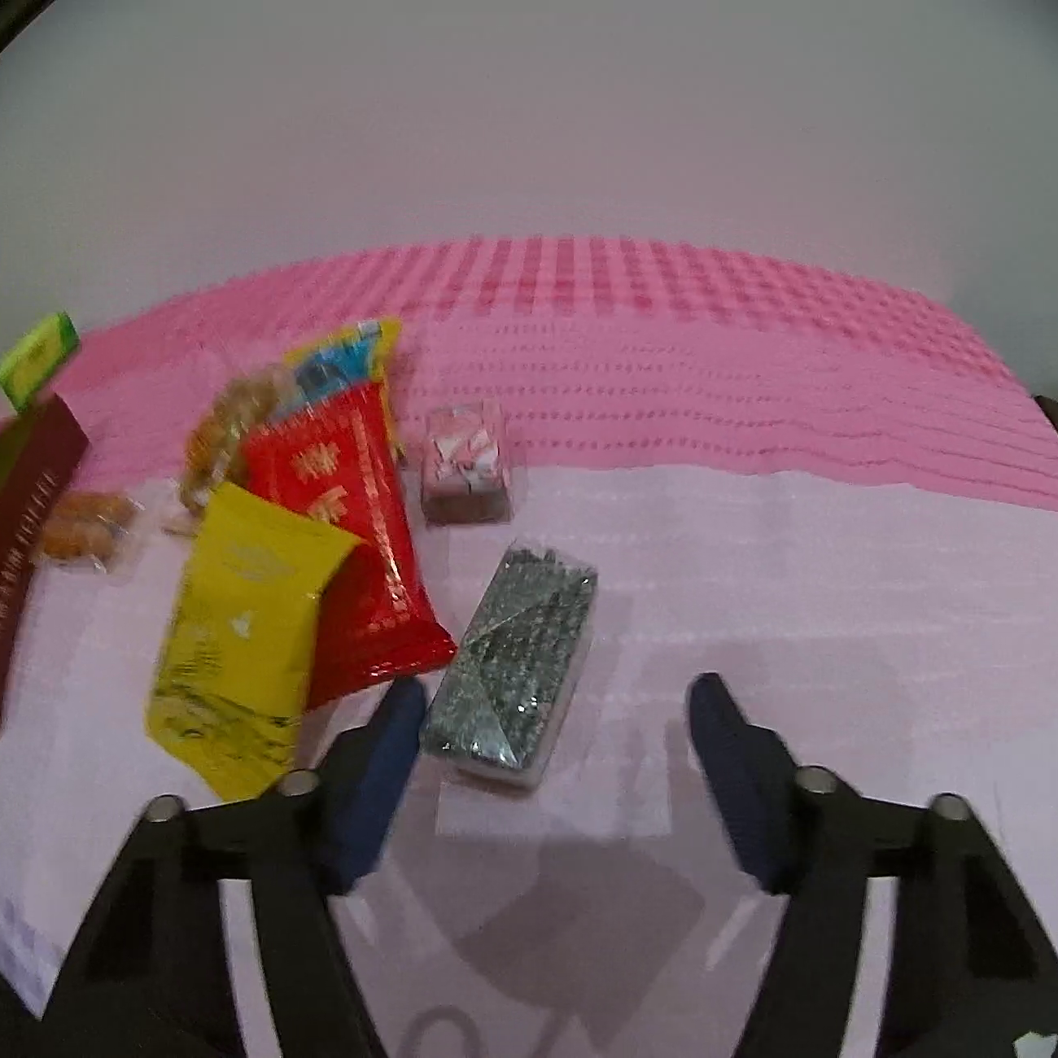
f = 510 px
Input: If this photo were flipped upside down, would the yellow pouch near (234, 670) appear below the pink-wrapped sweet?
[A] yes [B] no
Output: B
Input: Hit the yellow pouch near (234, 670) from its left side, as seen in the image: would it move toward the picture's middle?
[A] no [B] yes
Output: B
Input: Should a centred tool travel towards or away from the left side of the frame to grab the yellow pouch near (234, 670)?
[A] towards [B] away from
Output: A
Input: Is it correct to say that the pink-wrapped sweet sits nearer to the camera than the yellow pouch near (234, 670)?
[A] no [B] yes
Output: A
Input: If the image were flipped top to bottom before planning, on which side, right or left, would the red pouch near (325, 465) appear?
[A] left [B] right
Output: A
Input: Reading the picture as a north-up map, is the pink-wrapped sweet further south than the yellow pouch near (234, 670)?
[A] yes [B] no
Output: B
